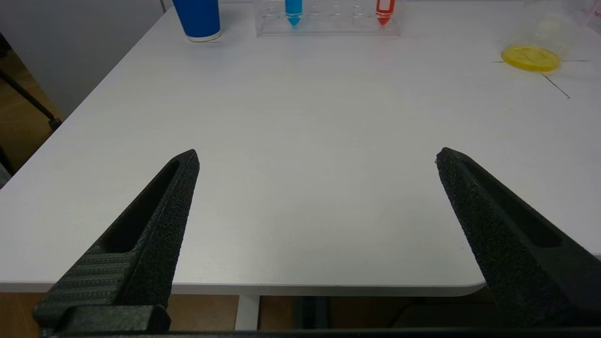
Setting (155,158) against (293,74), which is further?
(293,74)

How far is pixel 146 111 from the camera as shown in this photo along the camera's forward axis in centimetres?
36.6

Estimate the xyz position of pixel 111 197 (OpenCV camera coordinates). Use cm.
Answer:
(-16.8, 2.8, 27.3)

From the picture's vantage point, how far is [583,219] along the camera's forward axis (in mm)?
250

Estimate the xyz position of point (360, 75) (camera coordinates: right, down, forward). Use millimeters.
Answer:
(88, -127, 422)

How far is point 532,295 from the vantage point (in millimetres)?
71

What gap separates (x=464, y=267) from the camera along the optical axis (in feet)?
0.724

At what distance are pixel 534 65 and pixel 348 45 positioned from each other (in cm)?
26.7

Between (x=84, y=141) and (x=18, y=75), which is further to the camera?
(x=18, y=75)

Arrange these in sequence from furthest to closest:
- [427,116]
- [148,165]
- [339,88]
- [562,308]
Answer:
[339,88] > [427,116] > [148,165] > [562,308]

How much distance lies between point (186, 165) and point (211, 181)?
0.183 metres

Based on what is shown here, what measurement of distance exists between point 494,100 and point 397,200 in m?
0.223

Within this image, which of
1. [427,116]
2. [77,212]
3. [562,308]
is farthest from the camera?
[427,116]

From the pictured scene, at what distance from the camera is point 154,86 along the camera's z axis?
40.8 cm

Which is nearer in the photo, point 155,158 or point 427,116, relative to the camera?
point 155,158

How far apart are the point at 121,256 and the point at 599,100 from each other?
52.3 centimetres

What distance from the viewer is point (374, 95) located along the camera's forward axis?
0.385 m

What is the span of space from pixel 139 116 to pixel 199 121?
7.7 cm

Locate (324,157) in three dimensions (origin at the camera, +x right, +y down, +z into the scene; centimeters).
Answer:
(2.7, -0.9, 30.5)

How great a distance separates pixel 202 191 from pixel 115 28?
0.652m

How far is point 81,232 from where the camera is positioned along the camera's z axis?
0.813ft

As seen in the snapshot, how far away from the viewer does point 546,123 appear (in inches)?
13.45

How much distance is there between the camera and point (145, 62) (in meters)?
0.462
